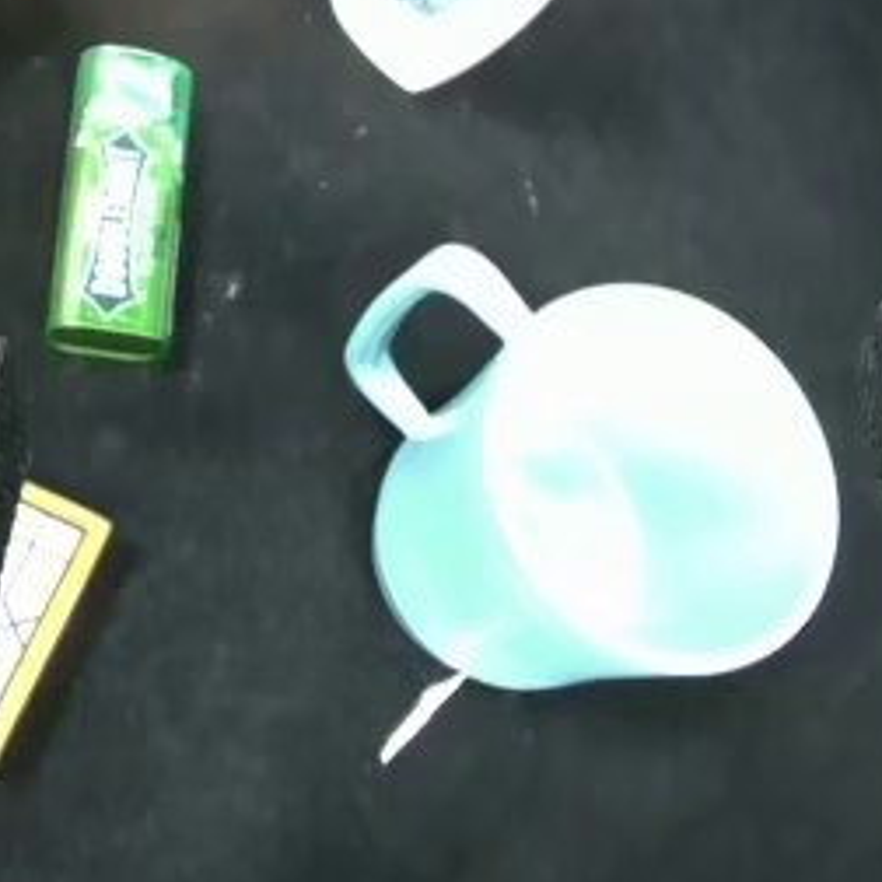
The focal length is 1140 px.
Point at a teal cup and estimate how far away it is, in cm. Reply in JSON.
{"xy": [607, 495], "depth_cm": 28.0}
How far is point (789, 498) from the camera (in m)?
0.23
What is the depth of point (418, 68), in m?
0.34
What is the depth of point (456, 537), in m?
0.24
